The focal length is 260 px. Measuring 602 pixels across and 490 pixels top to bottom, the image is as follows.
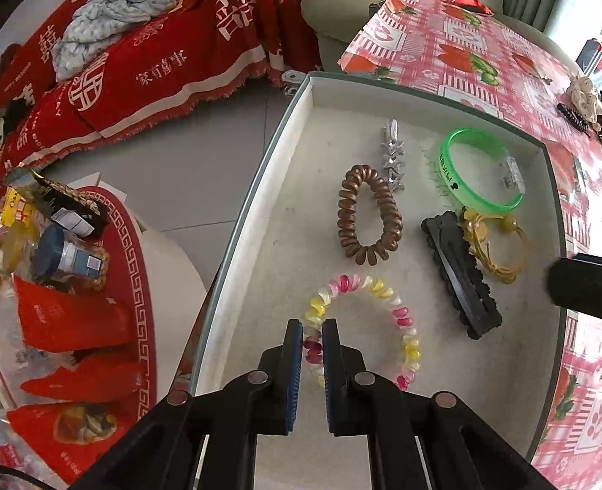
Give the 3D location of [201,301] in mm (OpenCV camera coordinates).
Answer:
(-239, 131, 579)

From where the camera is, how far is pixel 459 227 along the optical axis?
0.473 ft

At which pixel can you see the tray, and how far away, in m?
(307, 98), 0.180 m

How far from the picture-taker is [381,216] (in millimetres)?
151

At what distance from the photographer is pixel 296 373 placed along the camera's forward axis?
0.271ft

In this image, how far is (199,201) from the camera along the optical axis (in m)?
0.833

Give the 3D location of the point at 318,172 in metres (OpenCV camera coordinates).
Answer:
(0.012, -0.050, 0.176)

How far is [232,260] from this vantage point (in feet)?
0.433

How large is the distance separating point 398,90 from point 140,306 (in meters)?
0.467

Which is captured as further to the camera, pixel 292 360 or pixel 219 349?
pixel 219 349

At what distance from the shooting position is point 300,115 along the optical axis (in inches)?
7.04

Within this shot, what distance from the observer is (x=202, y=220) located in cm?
81.1

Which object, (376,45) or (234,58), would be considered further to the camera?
(234,58)

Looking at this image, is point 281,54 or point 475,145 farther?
point 281,54

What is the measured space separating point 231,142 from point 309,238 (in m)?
0.853

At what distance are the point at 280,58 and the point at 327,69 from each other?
21.0 centimetres

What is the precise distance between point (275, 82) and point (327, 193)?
2.734 feet

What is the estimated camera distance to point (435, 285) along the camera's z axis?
0.460 feet
